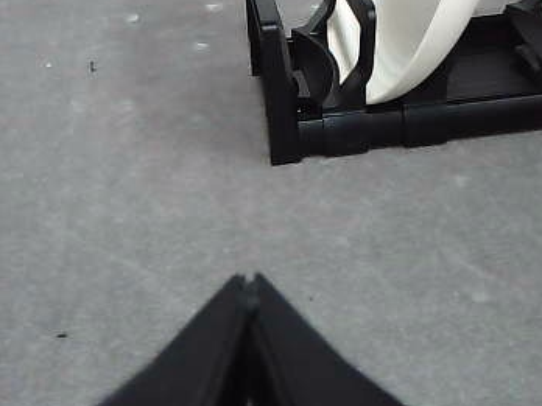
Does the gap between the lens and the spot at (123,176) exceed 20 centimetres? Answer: yes
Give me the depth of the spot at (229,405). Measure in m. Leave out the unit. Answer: 0.102
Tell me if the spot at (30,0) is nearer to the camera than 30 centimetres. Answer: no
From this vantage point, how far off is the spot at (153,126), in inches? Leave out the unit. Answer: 16.0
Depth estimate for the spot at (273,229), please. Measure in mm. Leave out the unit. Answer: 327
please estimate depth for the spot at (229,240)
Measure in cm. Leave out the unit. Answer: 32.3
